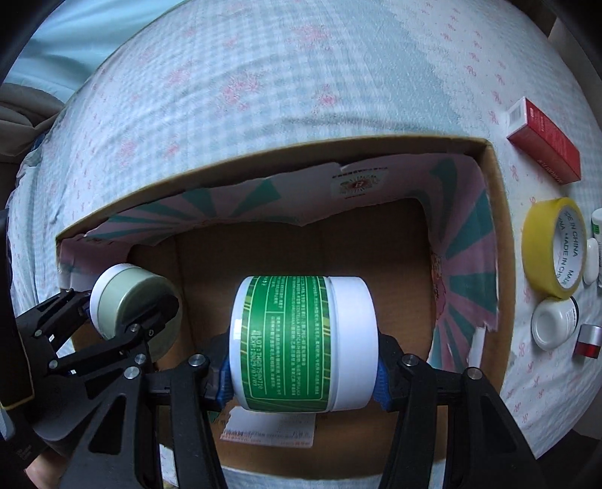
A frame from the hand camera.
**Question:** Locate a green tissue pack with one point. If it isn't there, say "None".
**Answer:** None

